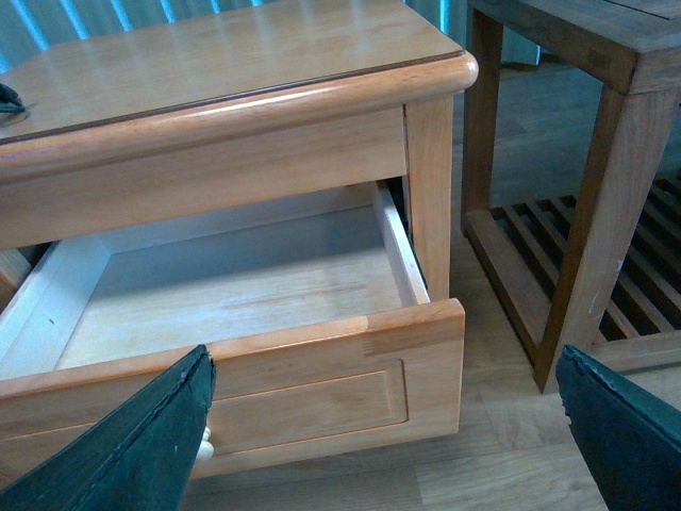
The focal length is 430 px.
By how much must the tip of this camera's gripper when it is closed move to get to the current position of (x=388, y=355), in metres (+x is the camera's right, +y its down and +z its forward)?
(0.023, 0.038, 0.171)

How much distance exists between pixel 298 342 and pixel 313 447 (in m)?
0.12

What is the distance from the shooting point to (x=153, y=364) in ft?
0.86

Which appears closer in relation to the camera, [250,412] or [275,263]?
[250,412]

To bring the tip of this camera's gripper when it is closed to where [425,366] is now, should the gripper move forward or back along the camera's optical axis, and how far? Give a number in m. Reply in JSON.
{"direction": "forward", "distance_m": 0.183}

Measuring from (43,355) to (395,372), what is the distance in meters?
0.35

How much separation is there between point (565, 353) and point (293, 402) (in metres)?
0.23

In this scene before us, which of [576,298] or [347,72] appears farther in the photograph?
[576,298]

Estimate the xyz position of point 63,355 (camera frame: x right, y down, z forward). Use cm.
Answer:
(-28.8, 9.8, 43.4)

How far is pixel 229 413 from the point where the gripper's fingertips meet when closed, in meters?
0.23

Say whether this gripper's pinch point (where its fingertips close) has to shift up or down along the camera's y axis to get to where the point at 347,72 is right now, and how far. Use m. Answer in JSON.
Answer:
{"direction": "up", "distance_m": 0.164}

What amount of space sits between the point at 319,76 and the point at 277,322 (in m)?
0.23

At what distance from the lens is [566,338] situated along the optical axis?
565mm

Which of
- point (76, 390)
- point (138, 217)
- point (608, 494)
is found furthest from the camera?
point (138, 217)

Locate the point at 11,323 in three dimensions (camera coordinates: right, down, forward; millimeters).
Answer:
(-297, 56, 377)

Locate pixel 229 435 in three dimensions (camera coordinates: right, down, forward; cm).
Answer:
(-8.2, 12.9, 31.0)

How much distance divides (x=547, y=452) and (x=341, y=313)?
39.4cm

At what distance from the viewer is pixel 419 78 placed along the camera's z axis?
0.31 m

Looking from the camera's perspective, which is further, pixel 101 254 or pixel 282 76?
pixel 101 254

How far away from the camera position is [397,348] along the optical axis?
268mm

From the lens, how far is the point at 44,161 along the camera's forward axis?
31.4 cm

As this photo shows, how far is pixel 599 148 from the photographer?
0.40 metres

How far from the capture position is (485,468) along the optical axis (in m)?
0.58

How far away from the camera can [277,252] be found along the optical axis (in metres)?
0.51

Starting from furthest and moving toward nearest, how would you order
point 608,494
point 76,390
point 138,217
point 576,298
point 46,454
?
point 576,298 > point 138,217 > point 46,454 > point 76,390 > point 608,494

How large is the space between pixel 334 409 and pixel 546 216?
0.75 metres

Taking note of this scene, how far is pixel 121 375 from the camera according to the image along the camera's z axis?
263mm
